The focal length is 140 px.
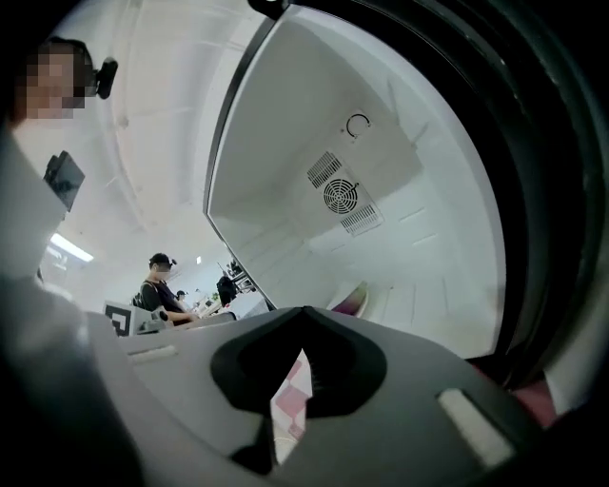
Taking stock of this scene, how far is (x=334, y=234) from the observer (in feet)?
1.27

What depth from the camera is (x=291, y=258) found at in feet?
1.31

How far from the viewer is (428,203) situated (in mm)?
221

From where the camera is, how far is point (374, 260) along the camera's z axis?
35.3cm

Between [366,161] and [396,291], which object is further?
[396,291]

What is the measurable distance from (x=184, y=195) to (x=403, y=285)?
4428mm

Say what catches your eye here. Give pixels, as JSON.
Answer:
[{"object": "eggplant", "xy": [350, 299]}]

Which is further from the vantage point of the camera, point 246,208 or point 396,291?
point 246,208

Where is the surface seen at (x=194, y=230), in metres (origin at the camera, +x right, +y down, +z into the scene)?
(-2.997, -0.251, 3.330)

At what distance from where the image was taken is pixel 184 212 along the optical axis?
319.7cm

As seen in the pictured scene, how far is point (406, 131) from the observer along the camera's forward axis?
184 millimetres

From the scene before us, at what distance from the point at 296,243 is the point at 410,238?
0.30 meters

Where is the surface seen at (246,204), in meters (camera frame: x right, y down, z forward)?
(-0.153, -0.092, 0.356)

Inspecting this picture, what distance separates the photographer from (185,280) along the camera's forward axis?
10.410ft

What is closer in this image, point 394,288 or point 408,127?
point 408,127

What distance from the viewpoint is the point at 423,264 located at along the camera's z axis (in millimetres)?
275

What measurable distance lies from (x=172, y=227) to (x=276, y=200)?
169.87 inches

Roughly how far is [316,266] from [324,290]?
78 mm
